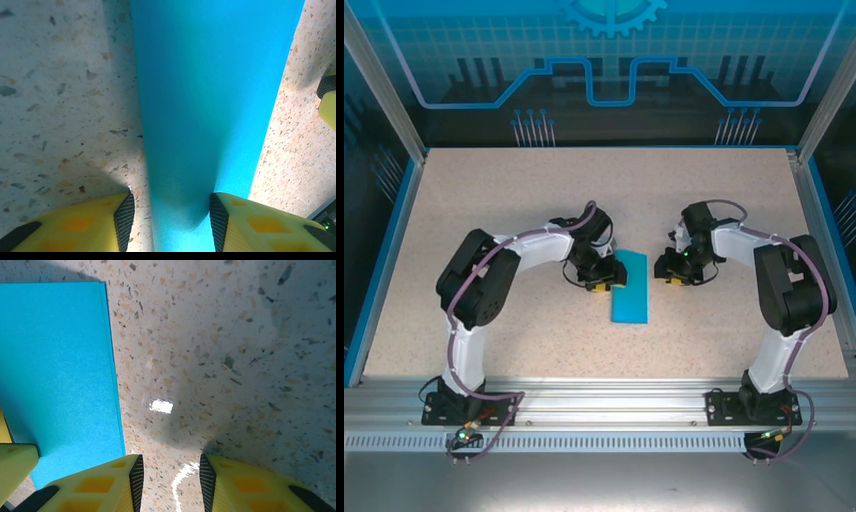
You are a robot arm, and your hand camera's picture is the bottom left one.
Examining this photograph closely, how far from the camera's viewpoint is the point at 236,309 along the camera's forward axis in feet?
0.205

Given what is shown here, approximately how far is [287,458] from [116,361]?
0.080 meters

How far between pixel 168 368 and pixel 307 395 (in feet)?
0.159

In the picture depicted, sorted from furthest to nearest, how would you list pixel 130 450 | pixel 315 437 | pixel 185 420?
pixel 130 450 → pixel 185 420 → pixel 315 437

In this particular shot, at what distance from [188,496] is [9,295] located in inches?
5.48

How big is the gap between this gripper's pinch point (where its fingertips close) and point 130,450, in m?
0.034

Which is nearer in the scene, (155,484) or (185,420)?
(185,420)

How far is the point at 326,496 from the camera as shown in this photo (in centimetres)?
7.1

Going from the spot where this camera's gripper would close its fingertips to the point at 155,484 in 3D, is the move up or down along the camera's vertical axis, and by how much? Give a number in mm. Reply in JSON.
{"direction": "down", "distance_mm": 21}

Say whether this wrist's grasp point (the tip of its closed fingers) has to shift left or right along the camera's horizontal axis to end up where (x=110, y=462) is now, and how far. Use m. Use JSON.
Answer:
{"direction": "left", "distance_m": 0.024}

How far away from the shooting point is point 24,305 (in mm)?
103

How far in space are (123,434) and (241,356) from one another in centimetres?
7.8

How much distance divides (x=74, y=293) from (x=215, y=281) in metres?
0.064

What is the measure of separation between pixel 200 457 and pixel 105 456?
63 mm

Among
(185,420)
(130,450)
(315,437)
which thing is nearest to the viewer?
(315,437)

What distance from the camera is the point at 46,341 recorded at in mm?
106

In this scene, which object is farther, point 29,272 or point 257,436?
point 29,272

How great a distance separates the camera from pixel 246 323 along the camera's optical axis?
0.062m

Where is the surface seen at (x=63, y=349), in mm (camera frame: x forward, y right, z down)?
(104, -54, -19)

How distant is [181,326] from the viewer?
7.3 cm

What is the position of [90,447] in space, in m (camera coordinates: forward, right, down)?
(0.126, -0.048, 0.036)

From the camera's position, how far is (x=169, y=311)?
74 mm

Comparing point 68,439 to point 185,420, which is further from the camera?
point 68,439

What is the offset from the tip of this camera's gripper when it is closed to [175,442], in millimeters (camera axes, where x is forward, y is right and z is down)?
(4, 2, -9)

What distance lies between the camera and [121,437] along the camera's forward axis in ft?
0.380

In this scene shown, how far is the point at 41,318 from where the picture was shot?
0.335 ft

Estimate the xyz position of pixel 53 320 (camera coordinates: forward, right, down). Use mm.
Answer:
(100, -57, -33)
